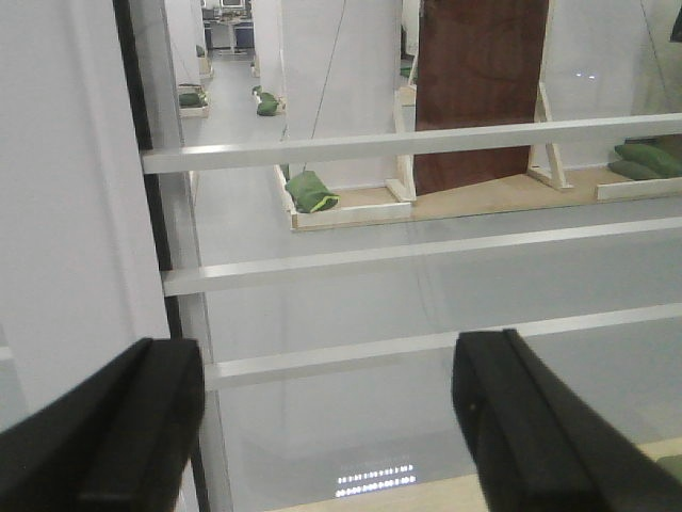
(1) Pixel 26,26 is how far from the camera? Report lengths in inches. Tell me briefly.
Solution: Around 9.0 in.
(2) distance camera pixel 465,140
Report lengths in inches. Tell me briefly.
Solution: 13.6 in, roughly.
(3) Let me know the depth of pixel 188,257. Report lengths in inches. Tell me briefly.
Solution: 11.1 in or so.
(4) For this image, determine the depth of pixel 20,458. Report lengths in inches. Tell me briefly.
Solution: Close to 2.9 in.
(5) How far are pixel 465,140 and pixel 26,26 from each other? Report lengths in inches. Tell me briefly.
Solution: Just about 9.9 in.
